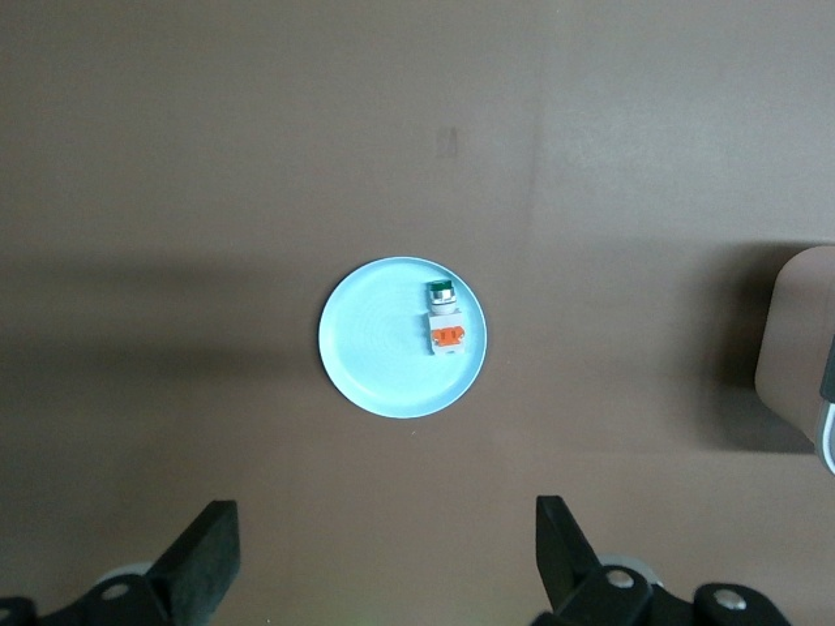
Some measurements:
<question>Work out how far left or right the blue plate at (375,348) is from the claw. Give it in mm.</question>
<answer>About 43 mm to the left.</answer>
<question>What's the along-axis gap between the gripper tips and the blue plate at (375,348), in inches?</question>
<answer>Looks like 16.0 in.</answer>
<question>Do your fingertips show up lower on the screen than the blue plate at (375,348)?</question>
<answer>Yes.</answer>
